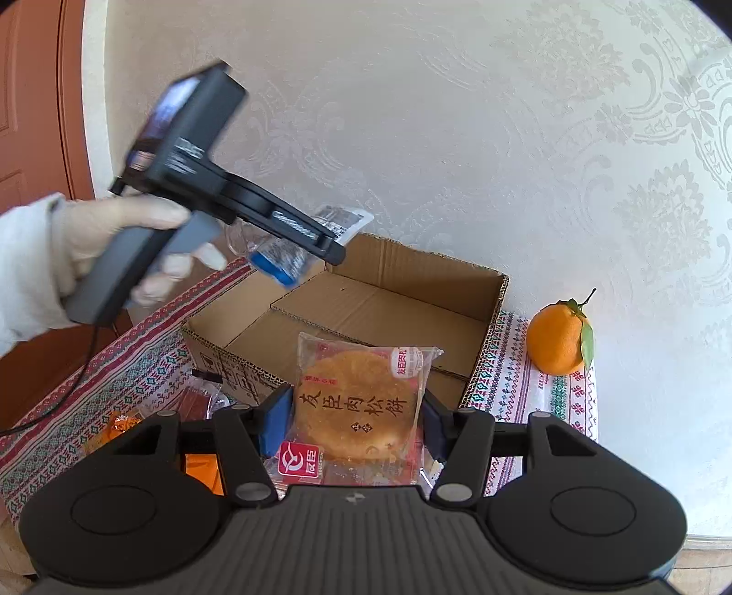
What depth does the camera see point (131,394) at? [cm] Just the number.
30.5
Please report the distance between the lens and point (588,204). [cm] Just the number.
31.0
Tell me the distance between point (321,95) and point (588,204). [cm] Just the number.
36.2
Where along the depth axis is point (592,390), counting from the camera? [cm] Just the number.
31.7
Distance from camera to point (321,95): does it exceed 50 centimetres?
No
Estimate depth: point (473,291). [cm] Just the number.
38.6
